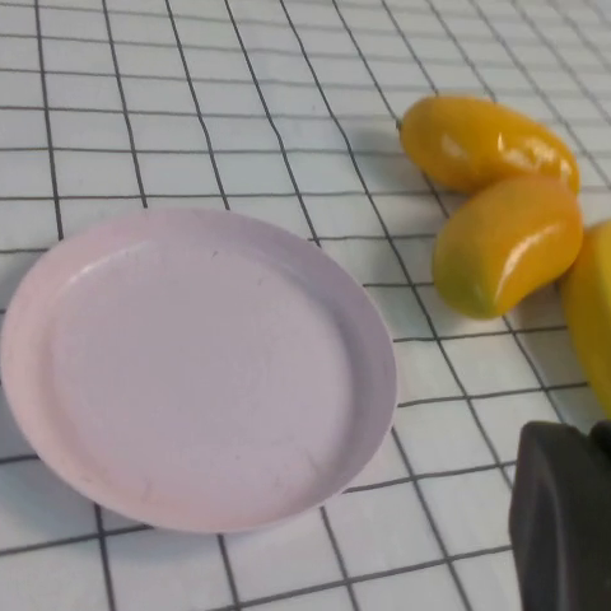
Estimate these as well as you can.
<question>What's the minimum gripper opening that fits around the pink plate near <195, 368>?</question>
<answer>About 18.5 cm</answer>
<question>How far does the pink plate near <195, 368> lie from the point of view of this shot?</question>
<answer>About 38.0 cm</answer>
